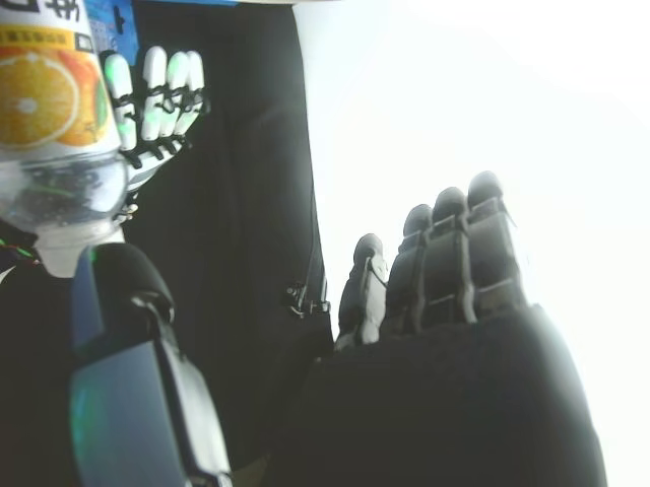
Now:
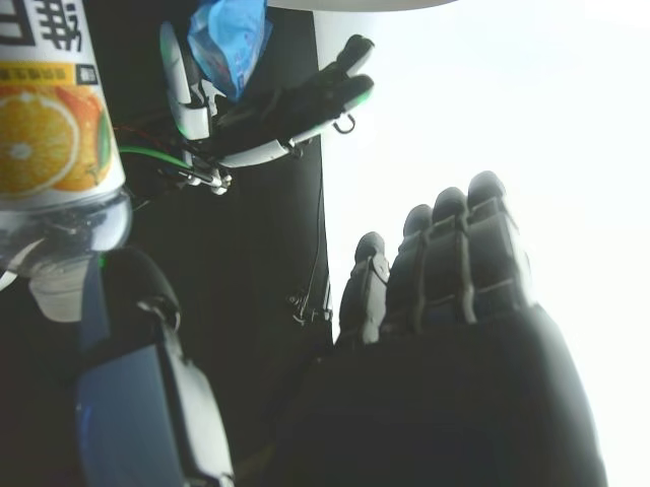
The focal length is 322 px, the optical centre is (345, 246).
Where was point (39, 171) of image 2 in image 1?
[43, 125]
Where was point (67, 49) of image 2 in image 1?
[67, 18]
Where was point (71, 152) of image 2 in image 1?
[72, 110]
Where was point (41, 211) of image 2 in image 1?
[45, 163]
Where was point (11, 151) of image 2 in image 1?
[19, 105]
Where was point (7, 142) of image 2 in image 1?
[15, 97]
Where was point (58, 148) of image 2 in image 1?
[60, 105]
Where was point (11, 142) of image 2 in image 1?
[18, 97]
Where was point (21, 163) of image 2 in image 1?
[28, 117]
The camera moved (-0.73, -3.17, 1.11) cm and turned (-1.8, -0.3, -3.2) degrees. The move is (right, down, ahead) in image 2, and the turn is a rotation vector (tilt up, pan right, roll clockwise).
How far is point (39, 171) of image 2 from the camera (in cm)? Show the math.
Same point in image 1: (43, 125)
Lens distortion: too large to triangulate
Estimated depth ≈ 10.8 cm
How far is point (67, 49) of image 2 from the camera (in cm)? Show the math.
Same point in image 1: (67, 18)
Lens distortion: too large to triangulate
Estimated depth ≈ 10.7 cm
